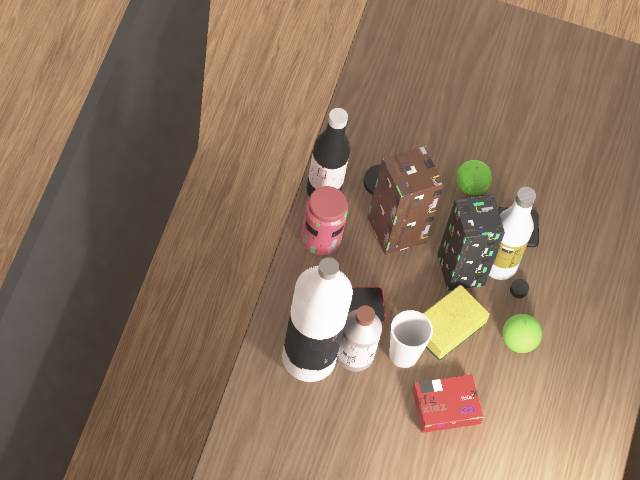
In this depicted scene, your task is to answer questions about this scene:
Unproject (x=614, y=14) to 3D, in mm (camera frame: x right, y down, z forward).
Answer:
(707, -541, 4520)

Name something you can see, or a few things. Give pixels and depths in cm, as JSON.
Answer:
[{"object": "cap", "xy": [519, 288], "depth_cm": 315.1}, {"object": "box", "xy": [447, 403], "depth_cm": 301.7}]

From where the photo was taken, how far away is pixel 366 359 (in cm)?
302.8

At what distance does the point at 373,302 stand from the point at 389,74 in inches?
18.33

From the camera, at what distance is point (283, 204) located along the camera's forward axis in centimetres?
416.7

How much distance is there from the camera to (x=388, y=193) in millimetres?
3059

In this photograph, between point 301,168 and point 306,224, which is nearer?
point 306,224

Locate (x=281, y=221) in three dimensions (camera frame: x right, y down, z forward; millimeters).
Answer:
(-85, -41, 4146)

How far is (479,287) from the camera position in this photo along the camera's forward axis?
3160 millimetres

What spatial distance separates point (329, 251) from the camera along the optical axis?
314.7 cm

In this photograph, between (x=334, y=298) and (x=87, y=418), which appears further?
(x=87, y=418)

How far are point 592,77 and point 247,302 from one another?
100.7cm

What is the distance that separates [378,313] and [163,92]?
27.62 inches

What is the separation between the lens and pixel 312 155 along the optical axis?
312.9 centimetres

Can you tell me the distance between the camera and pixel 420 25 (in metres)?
3.415

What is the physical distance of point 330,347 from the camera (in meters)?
2.947

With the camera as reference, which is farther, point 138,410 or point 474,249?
point 138,410

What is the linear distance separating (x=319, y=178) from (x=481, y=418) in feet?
1.589
